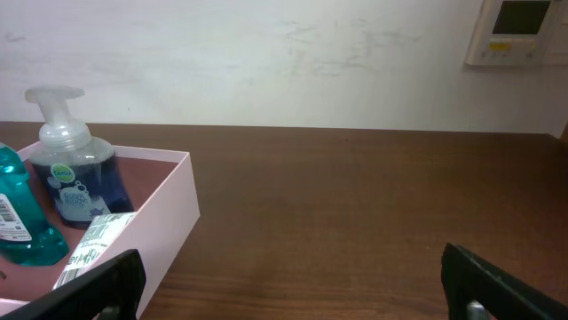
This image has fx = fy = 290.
Operator: Distance, please: fingertips to the teal bottle @ x=32, y=241.
Robot: That's about 311 millimetres.
